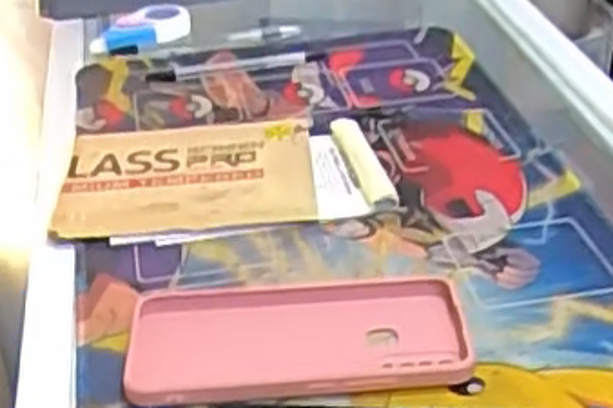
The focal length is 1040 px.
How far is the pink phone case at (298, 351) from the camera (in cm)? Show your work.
Edge pixels: (126, 351), (468, 331)
Actual size ≈ 16.8 cm
Size in pixels = √((468 − 126)² + (351 − 331)²) = 343 px
Depth = focal length × actual size / size in pixels = 1040 × 16.8 / 343 = 50.9 cm
